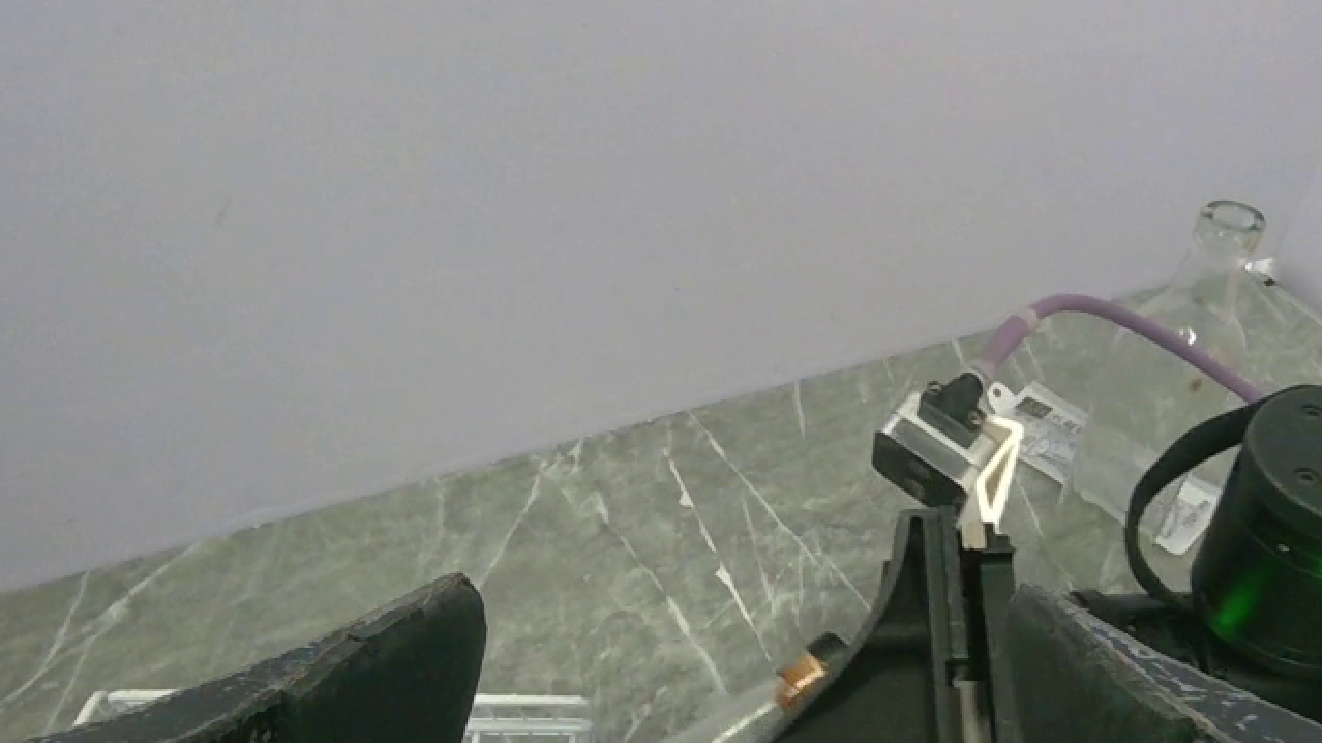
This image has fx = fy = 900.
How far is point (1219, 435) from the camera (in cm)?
25.7
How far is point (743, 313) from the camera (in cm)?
66.9
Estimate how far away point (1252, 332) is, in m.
0.79
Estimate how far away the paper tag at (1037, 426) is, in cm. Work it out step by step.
Physical size ≈ 6.4 cm
Opposite edges: (1004, 406), (1074, 449)
Apparent size = sqrt((1074 - 1004)^2 + (449 - 406)^2) = 82 px
Depth = focal length * physical size / apparent size = 900 * 6.4 / 82 = 70.2 cm
